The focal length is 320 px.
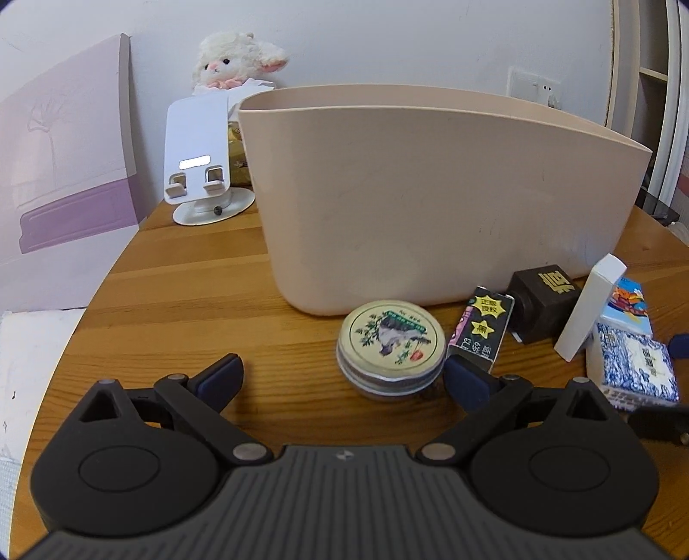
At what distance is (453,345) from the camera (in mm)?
145

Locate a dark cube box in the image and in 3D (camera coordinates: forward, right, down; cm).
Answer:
(545,302), at (15.4, 11.1, 1.1)

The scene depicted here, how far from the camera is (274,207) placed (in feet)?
0.466

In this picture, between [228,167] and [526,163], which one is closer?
[526,163]

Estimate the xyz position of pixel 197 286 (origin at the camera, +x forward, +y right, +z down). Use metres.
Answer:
(0.223, -0.111, 0.003)

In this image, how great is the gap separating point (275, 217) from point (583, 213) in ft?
0.597

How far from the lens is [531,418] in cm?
8.2

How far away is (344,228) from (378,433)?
0.310 ft

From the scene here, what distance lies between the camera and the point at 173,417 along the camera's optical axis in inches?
2.96

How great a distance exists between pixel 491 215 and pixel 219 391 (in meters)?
0.151

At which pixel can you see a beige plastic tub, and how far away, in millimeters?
(431, 194), 137 millimeters

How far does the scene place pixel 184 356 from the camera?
171mm

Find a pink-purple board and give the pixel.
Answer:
(65, 172)

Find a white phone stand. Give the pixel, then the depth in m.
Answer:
[200, 168], 0.269 m

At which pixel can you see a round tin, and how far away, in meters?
[390,340], 0.150 meters

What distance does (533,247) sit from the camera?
17.0 centimetres

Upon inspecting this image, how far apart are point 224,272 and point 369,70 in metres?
0.513

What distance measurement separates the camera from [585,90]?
0.562 meters

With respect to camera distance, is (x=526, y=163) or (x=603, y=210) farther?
(x=603, y=210)

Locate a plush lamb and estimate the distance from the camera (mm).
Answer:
(235,60), 392 mm

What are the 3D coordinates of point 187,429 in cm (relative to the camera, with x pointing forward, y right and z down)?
(7.0, -4.1, 3.8)

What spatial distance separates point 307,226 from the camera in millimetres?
142

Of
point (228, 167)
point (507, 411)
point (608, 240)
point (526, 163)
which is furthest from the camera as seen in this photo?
point (228, 167)
